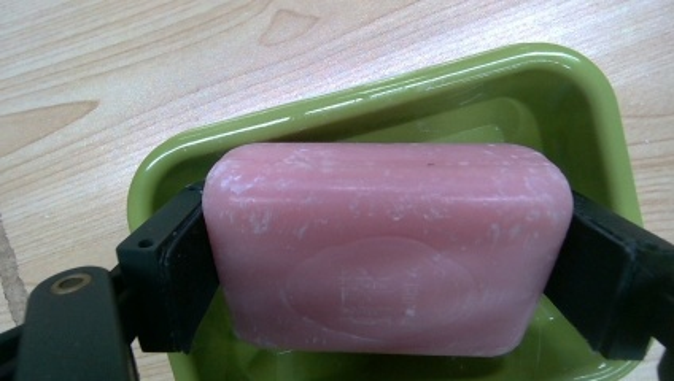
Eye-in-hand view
The depth of the pink soap bar is 6.9 cm.
The width across the pink soap bar works out to 4.9 cm.
The estimated distance from the green plastic dish seen at (525, 94) to the pink soap bar seen at (387, 242) is 6.5 cm.
The picture puts the green plastic dish at a depth of 9.8 cm.
The overall length of the pink soap bar works out to 7.3 cm.
